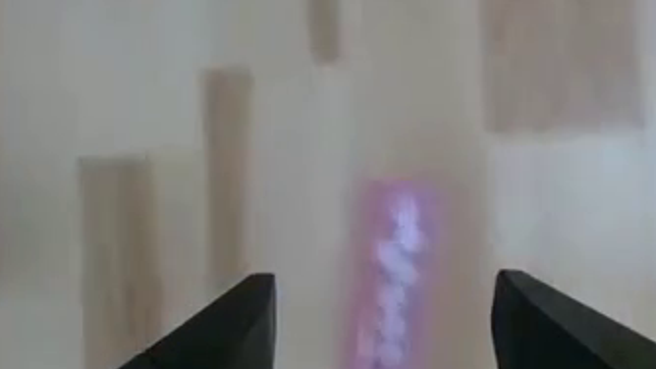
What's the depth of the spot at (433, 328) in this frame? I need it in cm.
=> 19.1 cm
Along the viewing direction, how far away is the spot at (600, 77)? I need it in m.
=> 0.188 m
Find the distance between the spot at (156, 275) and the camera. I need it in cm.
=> 20.2 cm
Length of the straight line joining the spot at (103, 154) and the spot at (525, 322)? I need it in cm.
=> 15.7 cm
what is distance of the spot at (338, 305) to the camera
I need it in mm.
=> 195 mm
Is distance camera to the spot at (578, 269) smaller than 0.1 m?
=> nope
